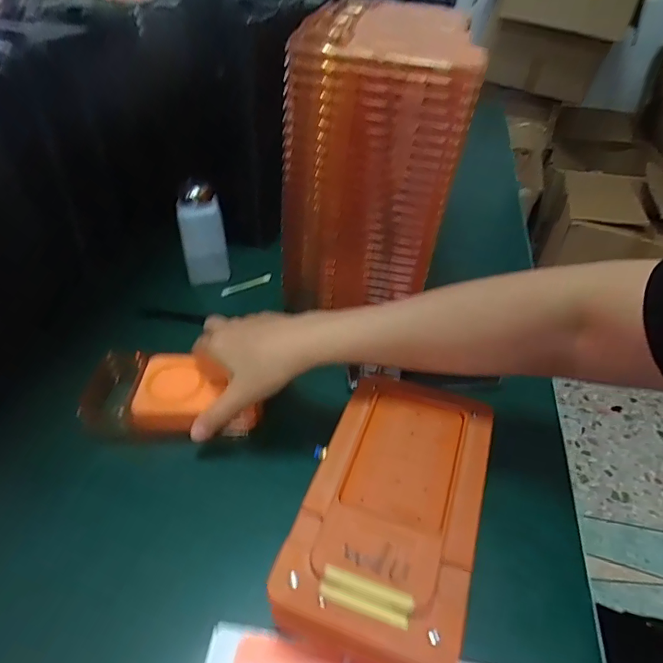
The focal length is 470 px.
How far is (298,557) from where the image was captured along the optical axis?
29.6 cm

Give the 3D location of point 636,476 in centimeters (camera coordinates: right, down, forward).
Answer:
(84.7, 40.3, 130.5)

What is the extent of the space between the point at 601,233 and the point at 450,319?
1.38m

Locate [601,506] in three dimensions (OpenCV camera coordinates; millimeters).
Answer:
(700, 454, 1214)

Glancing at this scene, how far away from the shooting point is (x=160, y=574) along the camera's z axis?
0.50 meters

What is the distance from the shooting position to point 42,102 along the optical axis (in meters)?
0.54

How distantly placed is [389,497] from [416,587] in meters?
0.06

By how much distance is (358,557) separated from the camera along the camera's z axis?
0.29m

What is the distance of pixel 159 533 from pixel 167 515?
20 mm

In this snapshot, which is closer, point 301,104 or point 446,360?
point 446,360

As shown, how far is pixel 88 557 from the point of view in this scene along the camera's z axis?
48.8cm

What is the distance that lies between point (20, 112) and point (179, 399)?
383mm

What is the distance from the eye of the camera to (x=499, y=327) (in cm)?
33.2

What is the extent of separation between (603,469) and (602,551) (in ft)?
0.90

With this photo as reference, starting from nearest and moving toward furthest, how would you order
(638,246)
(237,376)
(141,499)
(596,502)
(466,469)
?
1. (466,469)
2. (237,376)
3. (141,499)
4. (596,502)
5. (638,246)

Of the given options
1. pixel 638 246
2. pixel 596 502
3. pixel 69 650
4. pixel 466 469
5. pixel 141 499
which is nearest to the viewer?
pixel 466 469

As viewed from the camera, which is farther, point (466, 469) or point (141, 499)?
point (141, 499)

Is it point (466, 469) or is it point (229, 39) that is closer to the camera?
point (466, 469)

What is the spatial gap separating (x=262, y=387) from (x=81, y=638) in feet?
1.05

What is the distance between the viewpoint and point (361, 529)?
0.30 m

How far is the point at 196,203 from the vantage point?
568mm

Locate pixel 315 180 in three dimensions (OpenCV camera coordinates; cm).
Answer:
(-1.5, -14.6, 45.5)

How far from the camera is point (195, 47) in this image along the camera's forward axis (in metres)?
0.55
